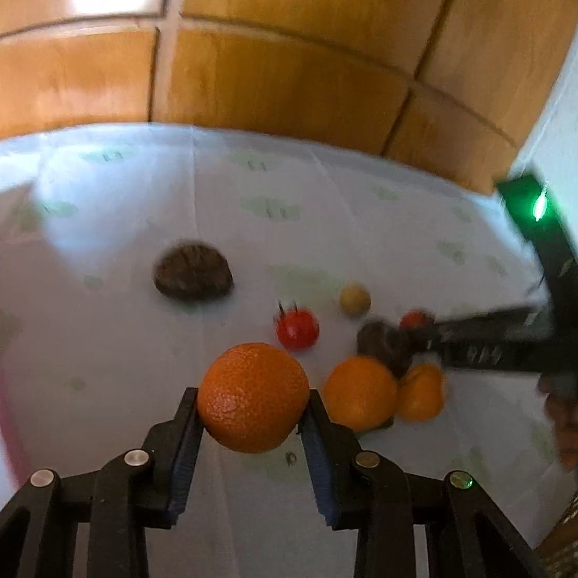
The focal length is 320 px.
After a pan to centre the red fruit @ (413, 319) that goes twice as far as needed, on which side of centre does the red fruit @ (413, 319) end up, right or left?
Left
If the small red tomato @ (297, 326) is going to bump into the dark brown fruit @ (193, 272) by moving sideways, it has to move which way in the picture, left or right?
Left
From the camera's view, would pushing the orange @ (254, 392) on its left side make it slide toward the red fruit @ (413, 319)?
Yes
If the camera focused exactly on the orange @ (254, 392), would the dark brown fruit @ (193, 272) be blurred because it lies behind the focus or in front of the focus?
Behind the focus
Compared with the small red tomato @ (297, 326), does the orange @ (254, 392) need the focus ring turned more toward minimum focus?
Yes
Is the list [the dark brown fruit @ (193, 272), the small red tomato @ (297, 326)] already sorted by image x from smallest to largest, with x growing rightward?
Yes
